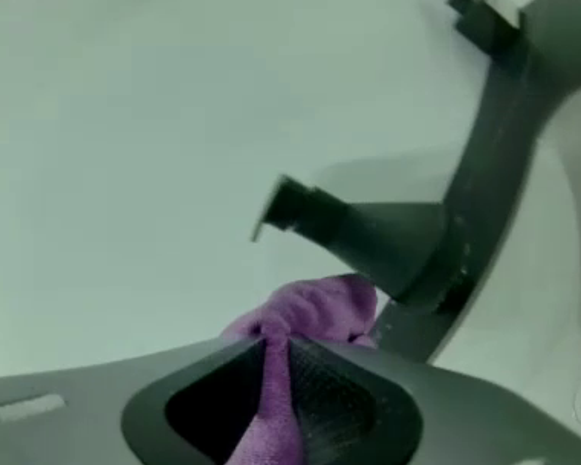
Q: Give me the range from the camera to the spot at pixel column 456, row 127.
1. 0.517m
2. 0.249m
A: 2
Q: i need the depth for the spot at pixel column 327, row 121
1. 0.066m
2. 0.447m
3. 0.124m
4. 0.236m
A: 4
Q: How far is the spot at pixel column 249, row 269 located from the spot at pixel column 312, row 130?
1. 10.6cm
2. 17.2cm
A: 2
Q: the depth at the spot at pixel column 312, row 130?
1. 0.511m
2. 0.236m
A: 2
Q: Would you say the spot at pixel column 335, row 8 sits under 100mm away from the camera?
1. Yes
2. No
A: 2
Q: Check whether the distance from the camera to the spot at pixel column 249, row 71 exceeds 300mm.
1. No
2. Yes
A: 1
